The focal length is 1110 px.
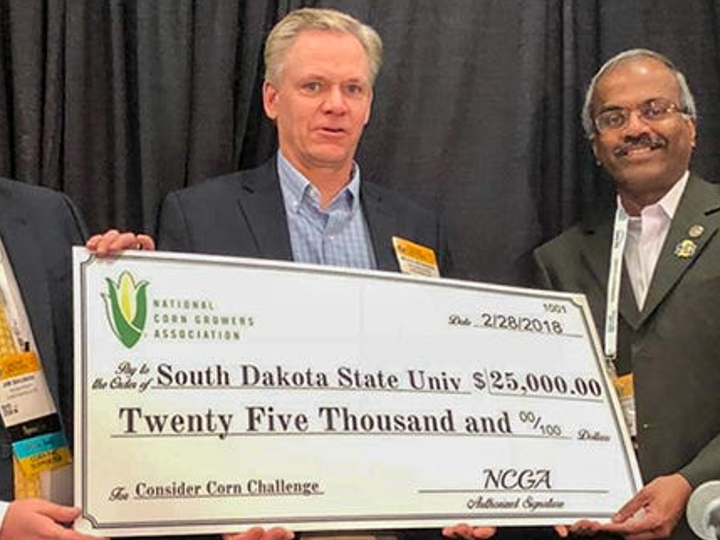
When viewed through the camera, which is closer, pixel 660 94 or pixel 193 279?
pixel 193 279

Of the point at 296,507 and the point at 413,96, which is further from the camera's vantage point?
the point at 413,96

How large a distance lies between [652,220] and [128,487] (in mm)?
1482

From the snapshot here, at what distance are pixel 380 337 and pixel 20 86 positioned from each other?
4.18 ft

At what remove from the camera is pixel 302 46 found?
9.03ft

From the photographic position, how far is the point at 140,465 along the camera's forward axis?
7.11 ft

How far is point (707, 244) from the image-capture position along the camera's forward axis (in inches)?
107

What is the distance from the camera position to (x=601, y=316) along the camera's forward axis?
2776 millimetres

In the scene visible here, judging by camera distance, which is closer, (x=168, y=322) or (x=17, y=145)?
(x=168, y=322)

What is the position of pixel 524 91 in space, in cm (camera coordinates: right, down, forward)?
(48, -52, 325)

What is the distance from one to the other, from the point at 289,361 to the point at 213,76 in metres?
1.09

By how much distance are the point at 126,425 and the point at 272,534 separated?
1.19 ft

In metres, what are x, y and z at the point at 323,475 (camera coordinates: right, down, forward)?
(-0.08, 0.42, 2.28)

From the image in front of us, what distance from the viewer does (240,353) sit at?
2.32 metres

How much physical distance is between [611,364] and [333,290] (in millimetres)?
763

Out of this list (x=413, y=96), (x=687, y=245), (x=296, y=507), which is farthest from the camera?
(x=413, y=96)

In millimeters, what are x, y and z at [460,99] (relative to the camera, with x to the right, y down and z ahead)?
(295, -498, 3244)

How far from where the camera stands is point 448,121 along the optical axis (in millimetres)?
3228

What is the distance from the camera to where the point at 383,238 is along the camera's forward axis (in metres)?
2.74

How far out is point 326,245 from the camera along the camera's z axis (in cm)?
272

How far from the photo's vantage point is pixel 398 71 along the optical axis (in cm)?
322

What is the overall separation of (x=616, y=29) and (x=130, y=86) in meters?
1.41

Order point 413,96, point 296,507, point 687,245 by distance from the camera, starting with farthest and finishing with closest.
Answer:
point 413,96, point 687,245, point 296,507
